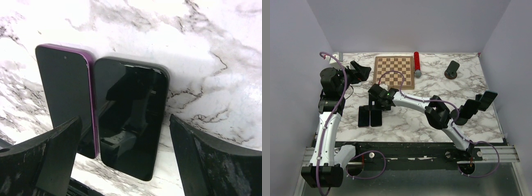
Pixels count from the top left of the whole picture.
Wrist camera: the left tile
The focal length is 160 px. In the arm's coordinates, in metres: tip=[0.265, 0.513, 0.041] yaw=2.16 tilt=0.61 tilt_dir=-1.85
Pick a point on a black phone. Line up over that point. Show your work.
Black phone: pixel (131, 118)
Going straight down, the gripper lands at: (130, 114)
Gap right in the image ≈ 0.000 m
Gap up in the image ≈ -0.005 m
Image right, in the arm's axes = (cos(yaw), sin(yaw)) = (cos(2.16), sin(2.16)) = (-0.556, 0.831)
Image up, in the arm's axes = (-sin(yaw), cos(yaw)) = (-0.831, -0.556)
Move = gap right × image right + gap up × image up = 0.000 × (-0.556, 0.831) + (-0.005) × (-0.831, -0.556) = (0.004, 0.003) m
New position = tip + move = (0.265, 0.513) + (0.004, 0.003) = (0.269, 0.516) m
Length of the move = √(0.004² + 0.003²) = 0.005 m
Lined up already (within 0.02 m)? 0.005 < 0.02, so yes
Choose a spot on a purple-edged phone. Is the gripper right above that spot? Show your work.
Purple-edged phone: pixel (65, 98)
Going straight down, the gripper lands at: (130, 114)
Gap right in the image ≈ -0.080 m
Gap up in the image ≈ 0.004 m
Image right, in the arm's axes = (cos(yaw), sin(yaw)) = (cos(2.16), sin(2.16)) = (-0.556, 0.831)
Image up, in the arm's axes = (-sin(yaw), cos(yaw)) = (-0.831, -0.556)
Move = gap right × image right + gap up × image up = -0.080 × (-0.556, 0.831) + 0.004 × (-0.831, -0.556) = (0.041, -0.069) m
New position = tip + move = (0.265, 0.513) + (0.041, -0.069) = (0.306, 0.444) m
Length of the move = √(0.041² + (-0.069)²) = 0.080 m
Lined up (within 0.02 m)? 0.080 ≥ 0.02, so no
